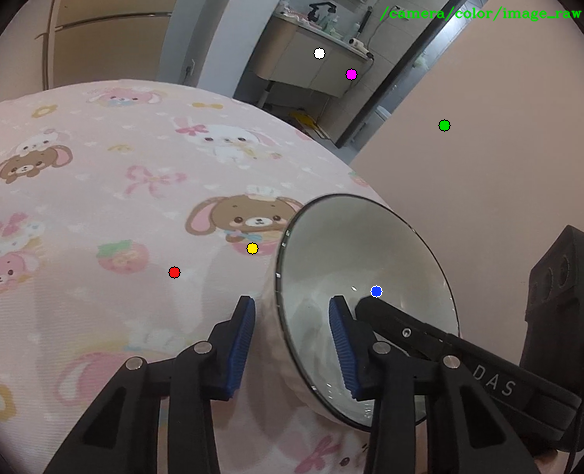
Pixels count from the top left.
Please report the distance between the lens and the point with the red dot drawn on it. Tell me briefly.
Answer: I'd say 11.9 cm.
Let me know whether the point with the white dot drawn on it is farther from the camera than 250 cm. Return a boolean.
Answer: false
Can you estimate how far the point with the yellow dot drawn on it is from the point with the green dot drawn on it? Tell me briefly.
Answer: Estimated: 33.8 cm.
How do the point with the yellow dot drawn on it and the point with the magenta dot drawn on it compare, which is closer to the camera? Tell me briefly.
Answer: Pretty sure it's the point with the yellow dot drawn on it.
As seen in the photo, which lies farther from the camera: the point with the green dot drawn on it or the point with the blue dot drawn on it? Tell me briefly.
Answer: I'd go with the point with the green dot drawn on it.
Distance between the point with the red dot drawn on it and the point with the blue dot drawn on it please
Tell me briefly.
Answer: Best guess: 12.1 cm.
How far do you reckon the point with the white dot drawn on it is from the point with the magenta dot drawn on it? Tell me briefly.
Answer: It's about 37.6 cm.
